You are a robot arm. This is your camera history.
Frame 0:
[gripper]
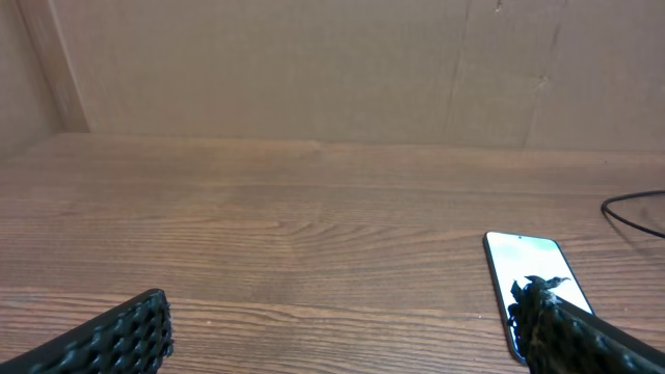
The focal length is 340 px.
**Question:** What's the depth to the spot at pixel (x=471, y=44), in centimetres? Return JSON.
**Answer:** {"answer_cm": 53.4}

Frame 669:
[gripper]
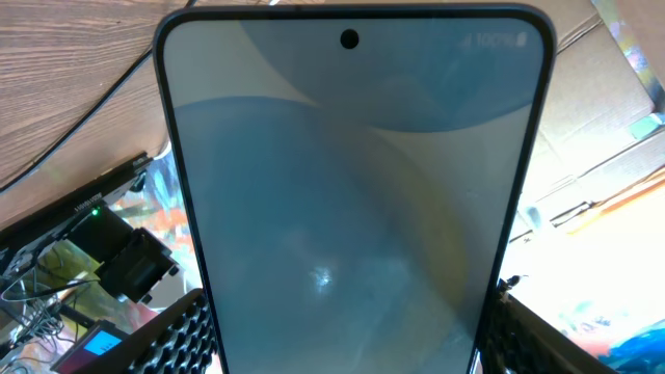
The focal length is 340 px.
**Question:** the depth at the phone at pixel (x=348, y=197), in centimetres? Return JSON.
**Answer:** {"answer_cm": 7.4}

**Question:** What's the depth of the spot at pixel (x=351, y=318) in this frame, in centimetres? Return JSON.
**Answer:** {"answer_cm": 8.7}

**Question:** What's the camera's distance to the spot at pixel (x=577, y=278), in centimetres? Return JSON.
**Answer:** {"answer_cm": 101.6}

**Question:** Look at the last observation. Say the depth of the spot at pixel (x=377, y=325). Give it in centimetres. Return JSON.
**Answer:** {"answer_cm": 8.8}

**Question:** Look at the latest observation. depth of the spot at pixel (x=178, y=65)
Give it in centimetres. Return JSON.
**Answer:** {"answer_cm": 6.3}

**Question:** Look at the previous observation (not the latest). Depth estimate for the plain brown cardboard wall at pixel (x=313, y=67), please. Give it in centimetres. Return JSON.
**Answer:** {"answer_cm": 56.2}

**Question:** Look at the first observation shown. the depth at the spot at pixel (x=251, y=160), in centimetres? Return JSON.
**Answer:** {"answer_cm": 54.8}

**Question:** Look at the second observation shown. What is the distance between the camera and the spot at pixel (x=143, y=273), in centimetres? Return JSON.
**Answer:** {"answer_cm": 44.4}

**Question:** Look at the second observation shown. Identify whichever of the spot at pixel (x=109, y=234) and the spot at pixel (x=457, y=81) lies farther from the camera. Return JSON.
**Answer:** {"answer": "spot at pixel (x=109, y=234)"}

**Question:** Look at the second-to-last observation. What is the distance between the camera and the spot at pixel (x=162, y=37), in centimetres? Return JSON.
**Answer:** {"answer_cm": 55.2}

